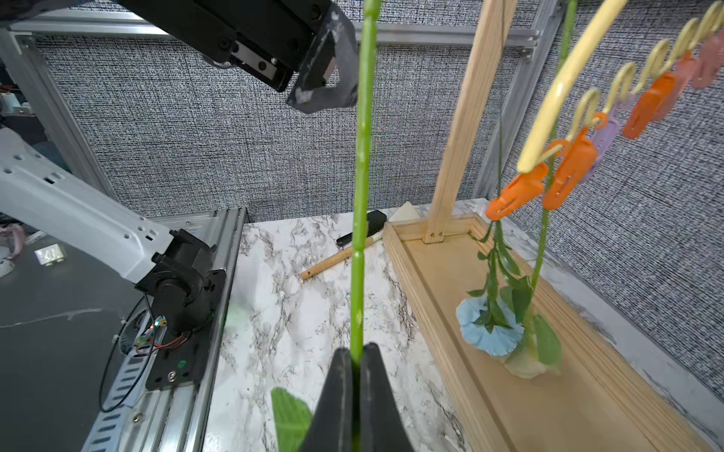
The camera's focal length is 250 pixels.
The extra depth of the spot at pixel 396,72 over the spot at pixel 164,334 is 7 in.
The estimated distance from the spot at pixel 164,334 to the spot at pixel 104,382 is 3 in.
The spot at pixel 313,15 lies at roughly 6 in from the camera.
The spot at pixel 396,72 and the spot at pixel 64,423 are 31 in apart.
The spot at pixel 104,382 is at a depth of 14 in.
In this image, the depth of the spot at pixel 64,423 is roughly 13 in.
